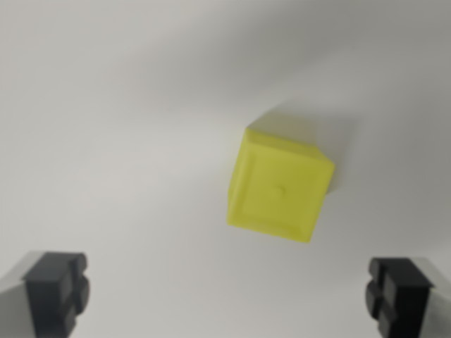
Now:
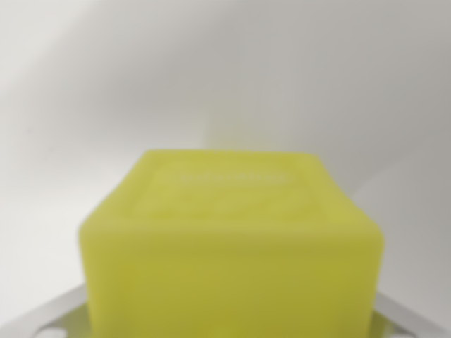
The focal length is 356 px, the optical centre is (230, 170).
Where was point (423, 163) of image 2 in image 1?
[376, 176]
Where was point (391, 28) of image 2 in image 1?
[373, 101]
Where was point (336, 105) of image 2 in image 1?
[337, 134]
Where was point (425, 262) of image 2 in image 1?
[367, 234]
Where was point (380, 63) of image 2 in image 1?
[364, 117]
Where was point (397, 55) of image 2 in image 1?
[373, 115]
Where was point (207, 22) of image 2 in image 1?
[281, 76]
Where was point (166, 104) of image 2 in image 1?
[247, 112]
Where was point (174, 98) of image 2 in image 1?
[252, 110]
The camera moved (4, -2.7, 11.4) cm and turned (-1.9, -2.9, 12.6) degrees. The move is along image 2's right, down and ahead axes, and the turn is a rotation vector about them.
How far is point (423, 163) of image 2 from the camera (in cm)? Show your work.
In image 1: (376, 176)
Lens distortion: small
Corrected for the turn = (376, 176) rotated by (1.9, 2.9, -12.6) degrees = (394, 130)
Parallax in y = 130 - 163 = -33 px
Pixels from centre = 130 - 170 = -40 px
Depth = (focal length · move down - pixels from centre · move ahead) / parallax = (356 · (-2.7) - (-40) · 11.4) / (-33) = (-961.2 - (-456)) / (-33) = -505.2 / (-33) = 15.3 cm
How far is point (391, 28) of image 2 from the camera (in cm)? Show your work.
In image 1: (373, 101)
Lens distortion: small
Corrected for the turn = (373, 101) rotated by (1.9, 2.9, -12.6) degrees = (375, 55)
Parallax in y = 55 - 28 = 27 px
Pixels from centre = 55 - 170 = -115 px
Depth = (focal length · move down - pixels from centre · move ahead) / parallax = (356 · (-2.7) - (-115) · 11.4) / 27 = (-961.2 - (-1311)) / 27 = 349.8 / 27 = 13.0 cm
